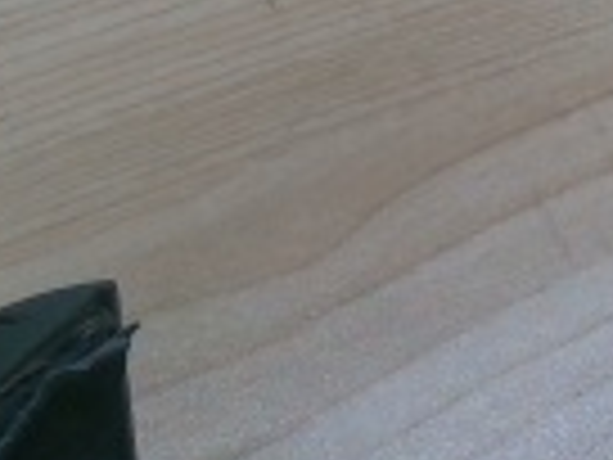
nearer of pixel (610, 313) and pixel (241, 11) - pixel (610, 313)
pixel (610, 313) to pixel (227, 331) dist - 5.0 centimetres
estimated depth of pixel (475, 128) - 13.9 centimetres
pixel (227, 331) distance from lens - 12.9 centimetres
